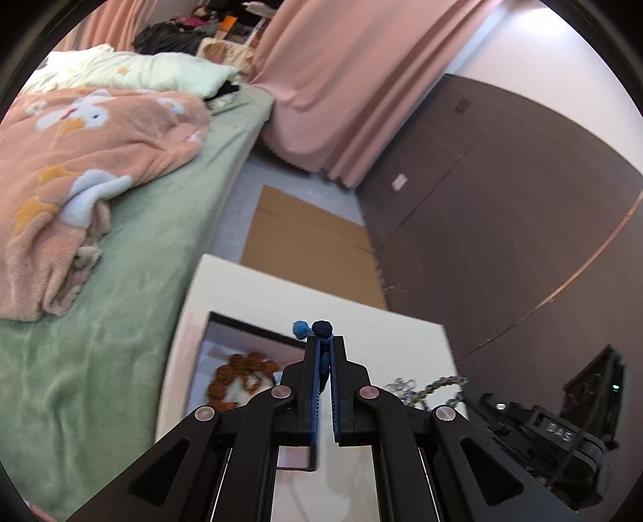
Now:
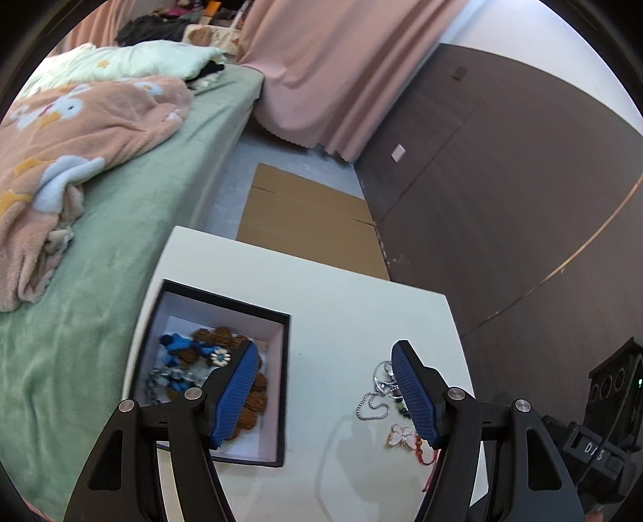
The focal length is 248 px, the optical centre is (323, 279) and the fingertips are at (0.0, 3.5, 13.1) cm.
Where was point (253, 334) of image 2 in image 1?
[280, 359]
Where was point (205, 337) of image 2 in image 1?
[240, 361]
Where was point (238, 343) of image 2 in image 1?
[267, 366]
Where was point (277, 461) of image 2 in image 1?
[309, 466]
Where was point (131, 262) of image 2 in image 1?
[161, 286]
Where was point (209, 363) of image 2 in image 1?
[244, 385]
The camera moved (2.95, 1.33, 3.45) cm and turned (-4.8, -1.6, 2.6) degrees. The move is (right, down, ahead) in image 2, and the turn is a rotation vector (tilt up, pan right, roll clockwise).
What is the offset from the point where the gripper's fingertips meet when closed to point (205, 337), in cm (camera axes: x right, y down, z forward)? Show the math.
Same point in image 1: (240, 361)
Lens distortion: too large to triangulate
Depth by eye ≈ 18.2 cm
Right of the camera ≈ -9.5 cm
Down from the camera ≈ 4.7 cm
Offset = (right, down, depth) - fingertips = (-9.5, 4.7, 18.2) - (0.0, 3.5, 13.1) = (-9.5, 1.2, 5.1) cm
Between the fingers? no
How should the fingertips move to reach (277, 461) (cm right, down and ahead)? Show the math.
Same point in image 1: (309, 466)
Lens distortion: too large to triangulate
Depth by eye ≈ 12.2 cm
Right of the camera ≈ -2.8 cm
Down from the camera ≈ 11.3 cm
Offset = (right, down, depth) - fingertips = (-2.8, 11.3, 12.2) - (0.0, 3.5, 13.1) = (-2.8, 7.8, -0.9) cm
Between the fingers? no
